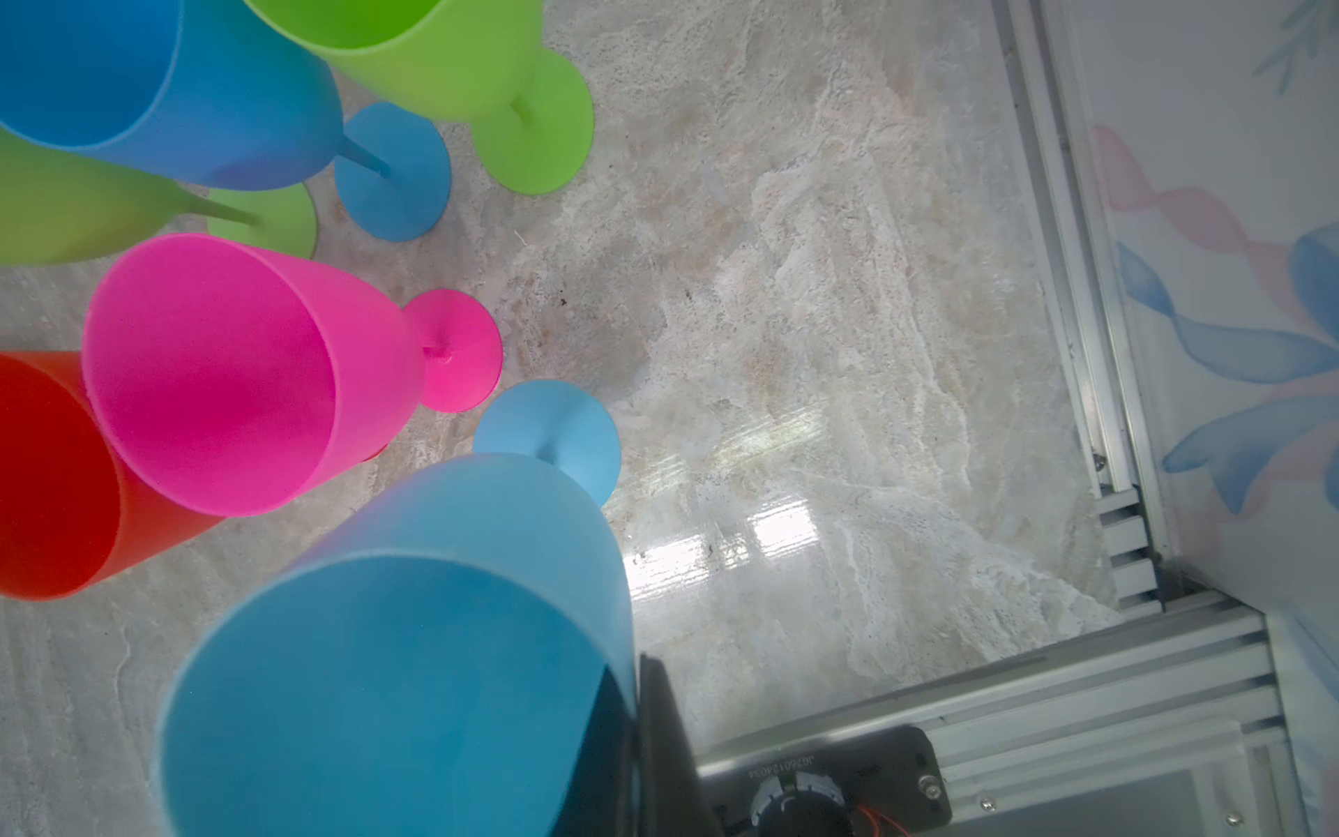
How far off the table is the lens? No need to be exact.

30 centimetres

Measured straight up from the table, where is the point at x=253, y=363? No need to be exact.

12 centimetres

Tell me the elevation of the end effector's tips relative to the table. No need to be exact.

22 centimetres

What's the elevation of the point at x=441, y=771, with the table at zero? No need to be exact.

21 centimetres

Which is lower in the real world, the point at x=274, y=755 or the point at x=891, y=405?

The point at x=891, y=405

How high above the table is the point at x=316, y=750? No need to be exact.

22 centimetres

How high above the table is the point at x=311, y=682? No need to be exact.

22 centimetres

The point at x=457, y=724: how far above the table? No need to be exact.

20 centimetres

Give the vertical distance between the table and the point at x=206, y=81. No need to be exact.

16 centimetres

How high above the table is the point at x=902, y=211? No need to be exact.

0 centimetres

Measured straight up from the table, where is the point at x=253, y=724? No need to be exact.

23 centimetres

